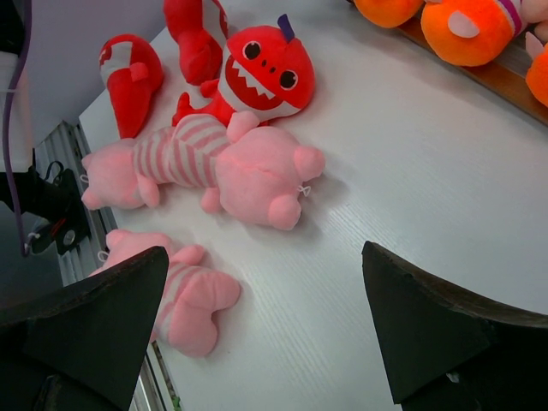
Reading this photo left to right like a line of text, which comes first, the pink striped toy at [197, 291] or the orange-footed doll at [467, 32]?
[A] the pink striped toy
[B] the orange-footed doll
A
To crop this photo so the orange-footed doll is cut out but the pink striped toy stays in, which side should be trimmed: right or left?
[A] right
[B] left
A
